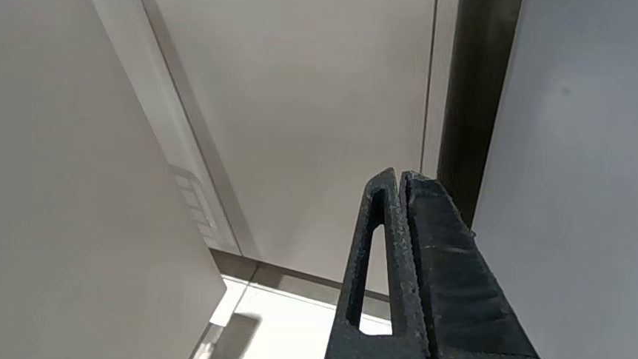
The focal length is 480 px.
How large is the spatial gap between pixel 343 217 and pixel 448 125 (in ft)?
0.734

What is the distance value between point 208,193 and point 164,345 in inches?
9.17

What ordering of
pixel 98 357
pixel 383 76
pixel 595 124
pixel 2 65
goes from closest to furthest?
pixel 595 124 → pixel 2 65 → pixel 383 76 → pixel 98 357

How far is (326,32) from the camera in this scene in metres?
0.464

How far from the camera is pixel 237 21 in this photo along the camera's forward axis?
1.625 feet

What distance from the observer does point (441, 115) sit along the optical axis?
0.481 m

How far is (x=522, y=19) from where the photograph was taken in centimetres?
30.2

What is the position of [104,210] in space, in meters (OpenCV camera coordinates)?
(-0.227, 0.034, 0.529)

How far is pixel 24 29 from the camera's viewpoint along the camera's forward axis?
407 millimetres

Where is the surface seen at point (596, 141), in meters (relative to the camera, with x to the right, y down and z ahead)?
(0.208, -0.029, 0.337)

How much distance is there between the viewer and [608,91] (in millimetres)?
309

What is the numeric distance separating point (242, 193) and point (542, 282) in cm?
43.7

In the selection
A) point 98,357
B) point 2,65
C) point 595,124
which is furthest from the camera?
point 98,357

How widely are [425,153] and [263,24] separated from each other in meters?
0.216

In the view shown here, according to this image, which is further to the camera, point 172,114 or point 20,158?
point 172,114

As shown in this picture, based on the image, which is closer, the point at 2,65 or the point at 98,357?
the point at 2,65

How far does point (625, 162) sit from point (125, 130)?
483mm

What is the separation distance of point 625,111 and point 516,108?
0.243ft

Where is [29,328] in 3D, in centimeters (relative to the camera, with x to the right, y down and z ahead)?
(-27.1, 14.1, 46.5)

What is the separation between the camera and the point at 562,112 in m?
0.334

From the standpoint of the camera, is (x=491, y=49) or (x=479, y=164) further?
(x=479, y=164)

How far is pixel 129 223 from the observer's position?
0.572 metres

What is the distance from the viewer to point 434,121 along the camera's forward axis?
1.609 feet
